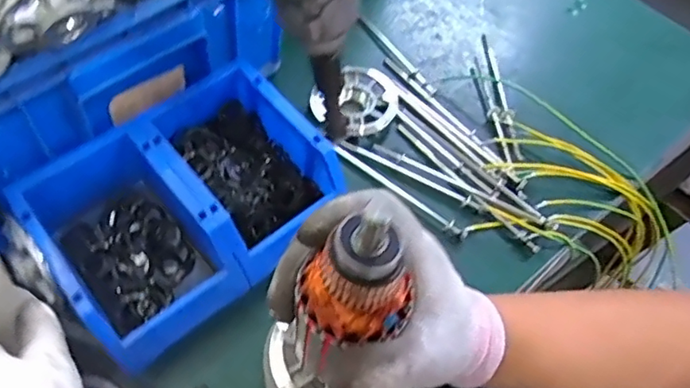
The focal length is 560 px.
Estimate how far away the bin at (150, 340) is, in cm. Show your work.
Edge pixels: (68, 153), (188, 333)
Real span ≈ 15.9 cm
Span in pixels = √((188 − 68)² + (333 − 153)²) = 216 px
Depth = focal length × real span / span in pixels = 560 × 15.9 / 216 = 41.2 cm
